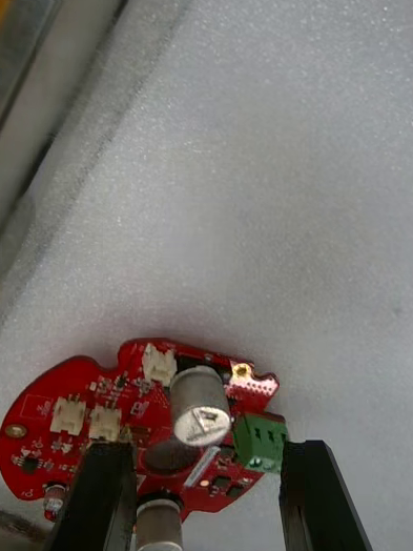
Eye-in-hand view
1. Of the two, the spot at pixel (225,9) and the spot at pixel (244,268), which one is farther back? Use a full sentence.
From the camera's viewpoint, the farther of the spot at pixel (225,9) and the spot at pixel (244,268) is the spot at pixel (244,268).
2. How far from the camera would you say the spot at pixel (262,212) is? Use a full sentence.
The camera is separated from the spot at pixel (262,212) by 10.9 centimetres.
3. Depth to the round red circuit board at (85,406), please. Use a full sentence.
The distance between the lens and the round red circuit board at (85,406) is 12.0 centimetres.
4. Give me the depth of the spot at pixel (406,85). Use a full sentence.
The camera's distance to the spot at pixel (406,85) comes out to 9.6 centimetres.
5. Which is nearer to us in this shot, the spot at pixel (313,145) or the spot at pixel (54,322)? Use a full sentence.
Depth-wise, of the spot at pixel (313,145) and the spot at pixel (54,322), the nearer is the spot at pixel (313,145).
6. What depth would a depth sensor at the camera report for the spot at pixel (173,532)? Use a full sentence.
The spot at pixel (173,532) is at a depth of 14.2 centimetres.
